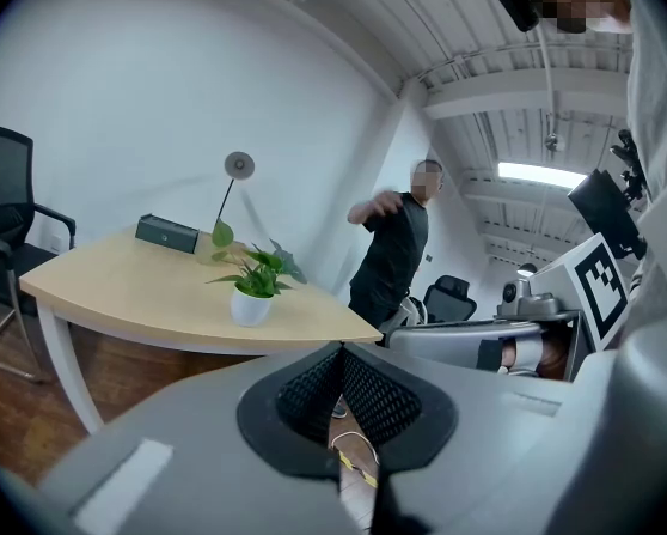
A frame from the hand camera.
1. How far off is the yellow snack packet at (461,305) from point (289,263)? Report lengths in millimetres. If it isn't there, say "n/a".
n/a
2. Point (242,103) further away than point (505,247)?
no
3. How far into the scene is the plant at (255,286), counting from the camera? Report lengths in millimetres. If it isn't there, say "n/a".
around 370 millimeters
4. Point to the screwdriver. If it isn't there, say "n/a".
n/a
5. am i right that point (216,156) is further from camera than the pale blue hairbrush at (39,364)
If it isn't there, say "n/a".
n/a
